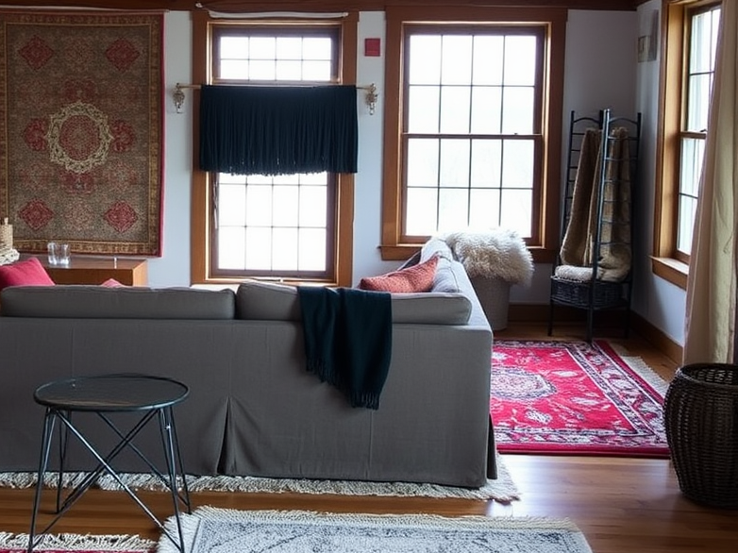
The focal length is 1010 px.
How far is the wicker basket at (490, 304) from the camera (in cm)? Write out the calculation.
Endpoints: (477, 275), (501, 331)
Actual size ≈ 41.3 cm
Size in pixels = √((501 - 477)² + (331 - 275)²) = 61 px
Depth = focal length × actual size / size in pixels = 1010 × 41.3 / 61 = 683.8 cm
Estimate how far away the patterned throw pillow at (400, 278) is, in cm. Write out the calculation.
Endpoints: (360, 289), (438, 264)
Actual size ≈ 38.0 cm
Size in pixels = √((438 - 360)² + (289 - 264)²) = 82 px
Depth = focal length × actual size / size in pixels = 1010 × 38.0 / 82 = 468.0 cm
